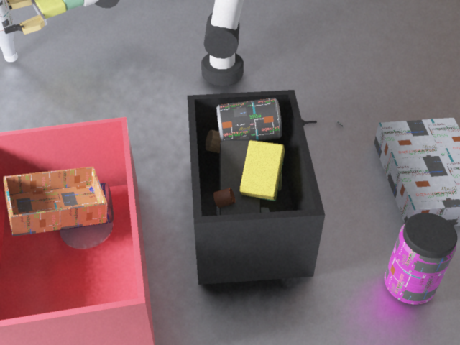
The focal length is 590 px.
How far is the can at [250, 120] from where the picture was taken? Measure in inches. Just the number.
40.6
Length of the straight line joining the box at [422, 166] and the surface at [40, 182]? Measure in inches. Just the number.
27.6
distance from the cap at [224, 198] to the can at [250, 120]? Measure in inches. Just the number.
5.9
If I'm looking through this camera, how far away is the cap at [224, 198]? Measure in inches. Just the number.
38.5
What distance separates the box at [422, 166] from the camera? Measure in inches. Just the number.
43.9
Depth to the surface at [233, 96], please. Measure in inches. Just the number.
42.6
